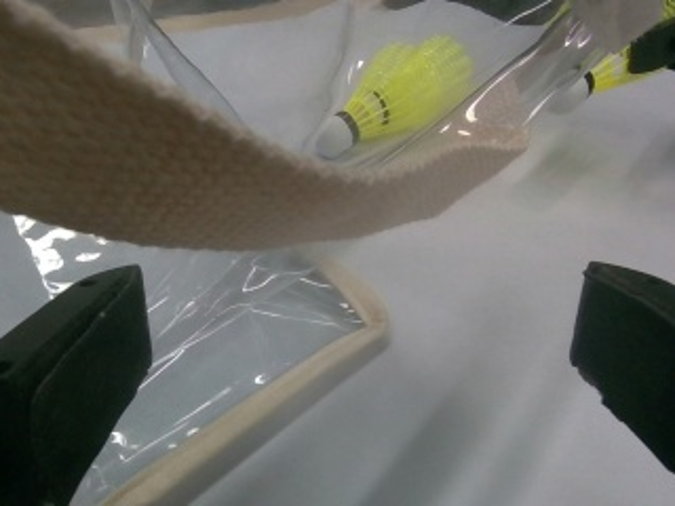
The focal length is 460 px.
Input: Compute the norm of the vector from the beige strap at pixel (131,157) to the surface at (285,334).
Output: 14.4 cm
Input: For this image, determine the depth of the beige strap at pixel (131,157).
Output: 4.6 cm
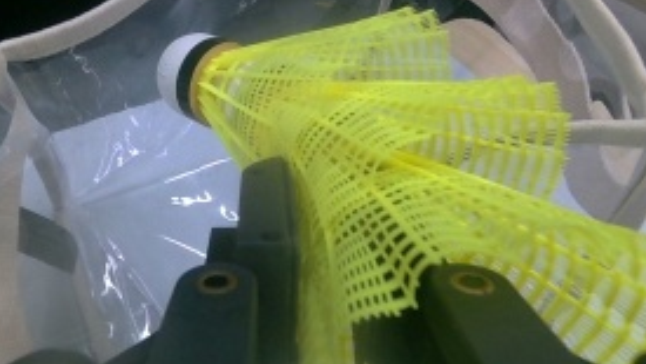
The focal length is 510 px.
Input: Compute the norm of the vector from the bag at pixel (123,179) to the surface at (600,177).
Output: 29.7 cm
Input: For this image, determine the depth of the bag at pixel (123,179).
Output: 36.1 cm
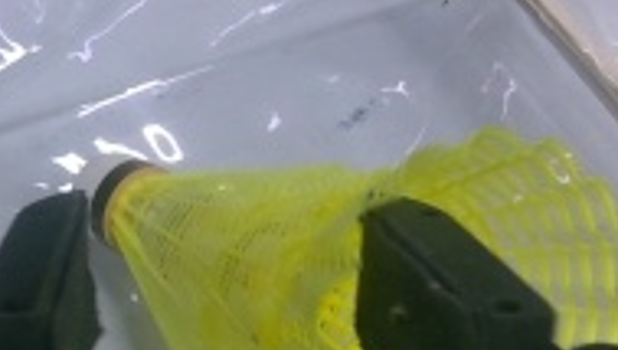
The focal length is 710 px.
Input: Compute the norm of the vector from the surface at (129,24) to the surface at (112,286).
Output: 9.7 cm
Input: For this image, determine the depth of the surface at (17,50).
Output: 23.0 cm
